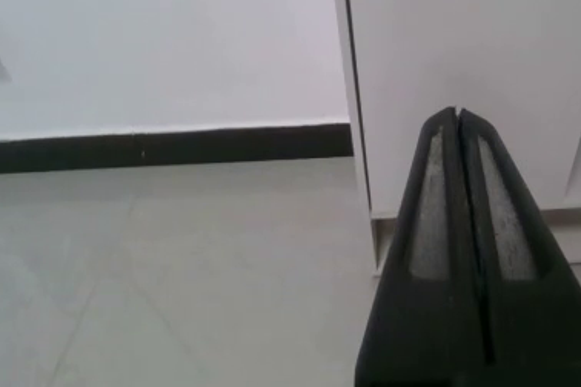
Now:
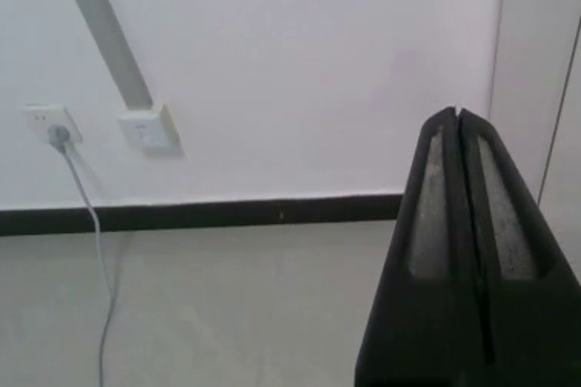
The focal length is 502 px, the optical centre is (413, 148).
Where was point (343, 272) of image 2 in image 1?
[198, 215]
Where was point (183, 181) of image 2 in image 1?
[11, 111]
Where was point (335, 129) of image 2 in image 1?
[174, 42]
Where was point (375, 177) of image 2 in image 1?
[236, 105]
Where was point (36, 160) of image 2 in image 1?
out of view
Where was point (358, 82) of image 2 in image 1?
out of view
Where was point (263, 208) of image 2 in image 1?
[111, 143]
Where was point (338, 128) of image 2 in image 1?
[177, 39]
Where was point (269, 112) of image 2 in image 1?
[91, 19]
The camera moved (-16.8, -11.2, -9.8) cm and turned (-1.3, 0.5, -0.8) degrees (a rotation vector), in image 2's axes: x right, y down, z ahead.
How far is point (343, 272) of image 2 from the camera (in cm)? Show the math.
In image 1: (198, 215)
Lens distortion: small
Corrected for the turn = (198, 215) rotated by (1.3, -0.5, 0.8) degrees = (193, 201)
Parallax in x = 193 - 343 = -150 px
Pixels from centre = 193 - 413 = -220 px
Depth = (focal length * move right - pixels from centre * move ahead) / parallax = (502 * (-16.8) - (-220) * (-9.8)) / (-150) = (-8433.6 - 2156) / (-150) = -10589.6 / (-150) = 70.6 cm
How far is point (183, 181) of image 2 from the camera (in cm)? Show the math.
In image 1: (11, 111)
Lens distortion: small
Corrected for the turn = (11, 111) rotated by (1.3, -0.5, 0.8) degrees = (4, 94)
Parallax in x = 4 - 183 = -179 px
Pixels from centre = 4 - 413 = -409 px
Depth = (focal length * move right - pixels from centre * move ahead) / parallax = (502 * (-16.8) - (-409) * (-9.8)) / (-179) = (-8433.6 - 4008.2) / (-179) = -12441.8 / (-179) = 69.5 cm
